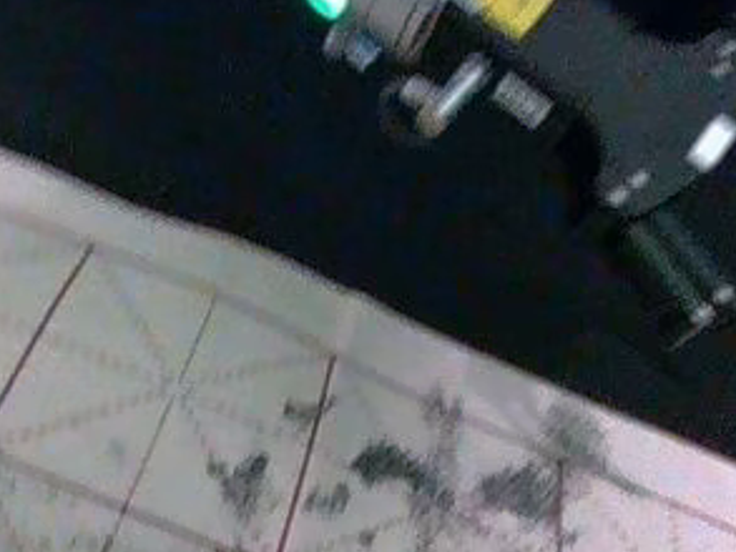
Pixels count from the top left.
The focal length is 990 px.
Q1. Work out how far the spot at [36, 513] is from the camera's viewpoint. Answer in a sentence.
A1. The range from the camera to the spot at [36, 513] is 0.277 m.

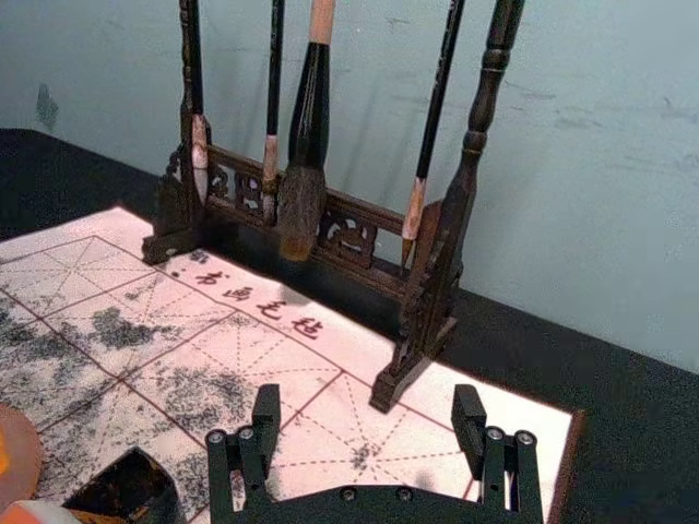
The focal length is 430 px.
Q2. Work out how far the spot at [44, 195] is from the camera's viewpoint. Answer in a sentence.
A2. The range from the camera to the spot at [44, 195] is 0.494 m.

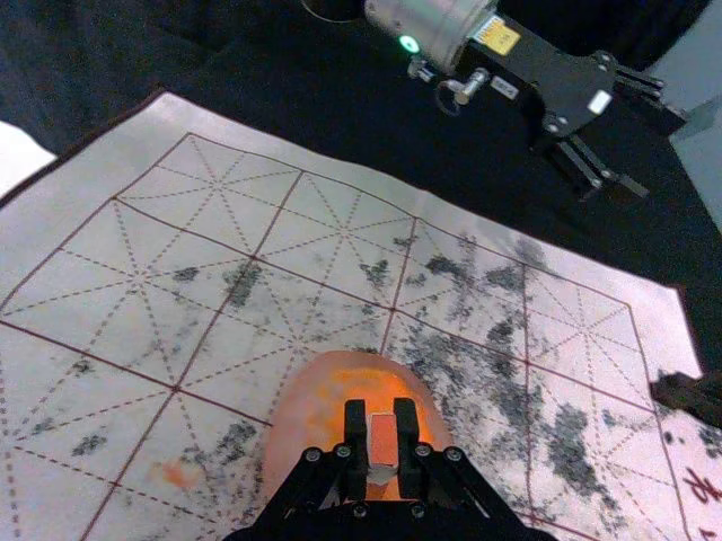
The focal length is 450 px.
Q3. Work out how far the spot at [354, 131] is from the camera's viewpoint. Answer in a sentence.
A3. The range from the camera to the spot at [354, 131] is 0.422 m.

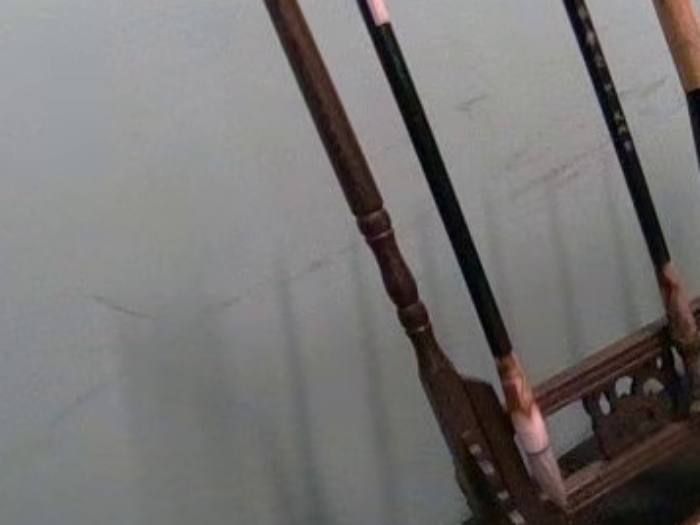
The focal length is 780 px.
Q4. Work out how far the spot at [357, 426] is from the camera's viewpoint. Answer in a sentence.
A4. The range from the camera to the spot at [357, 426] is 0.407 m.

